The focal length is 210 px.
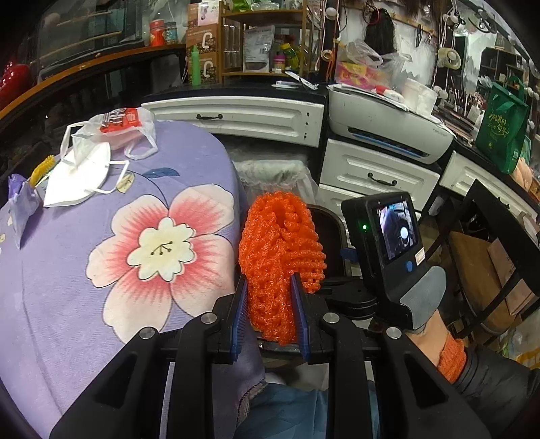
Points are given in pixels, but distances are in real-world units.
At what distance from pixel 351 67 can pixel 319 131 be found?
252 millimetres

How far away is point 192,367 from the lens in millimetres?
49

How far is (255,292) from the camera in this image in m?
0.107

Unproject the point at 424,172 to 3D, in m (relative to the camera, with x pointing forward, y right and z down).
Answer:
(0.538, 0.515, -0.182)

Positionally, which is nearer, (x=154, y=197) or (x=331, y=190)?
(x=154, y=197)

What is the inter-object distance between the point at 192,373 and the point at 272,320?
5.7 centimetres

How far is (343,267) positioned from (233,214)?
0.243 metres

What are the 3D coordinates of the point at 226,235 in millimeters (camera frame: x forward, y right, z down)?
(166, -36, 7)

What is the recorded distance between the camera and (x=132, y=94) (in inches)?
38.03

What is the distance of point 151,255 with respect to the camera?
0.146 m

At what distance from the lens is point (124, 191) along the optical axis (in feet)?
0.670

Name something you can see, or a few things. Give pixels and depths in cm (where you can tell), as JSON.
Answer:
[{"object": "orange foam net", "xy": [282, 260]}, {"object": "white face mask", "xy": [78, 179]}, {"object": "printer", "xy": [388, 132], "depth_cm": 48.0}, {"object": "red packet", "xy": [118, 125], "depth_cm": 25.5}, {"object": "purple wrapper", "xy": [22, 206]}, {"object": "purple tablecloth", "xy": [84, 304]}]

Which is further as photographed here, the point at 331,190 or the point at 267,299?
the point at 331,190

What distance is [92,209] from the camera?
181mm

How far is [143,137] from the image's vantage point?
1.014 feet

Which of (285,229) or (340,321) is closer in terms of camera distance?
(340,321)

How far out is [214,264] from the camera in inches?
5.70

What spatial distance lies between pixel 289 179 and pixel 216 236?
0.576 meters
